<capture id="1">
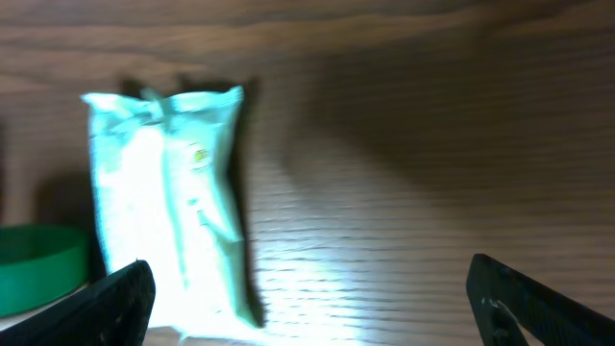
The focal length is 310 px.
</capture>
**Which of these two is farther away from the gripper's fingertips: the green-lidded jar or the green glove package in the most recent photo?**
green-lidded jar

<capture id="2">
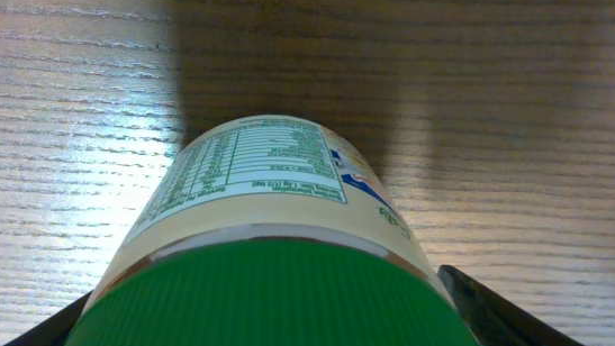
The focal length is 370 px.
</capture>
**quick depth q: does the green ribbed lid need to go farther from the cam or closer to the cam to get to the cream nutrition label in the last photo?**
farther

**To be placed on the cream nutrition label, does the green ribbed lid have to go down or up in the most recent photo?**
up

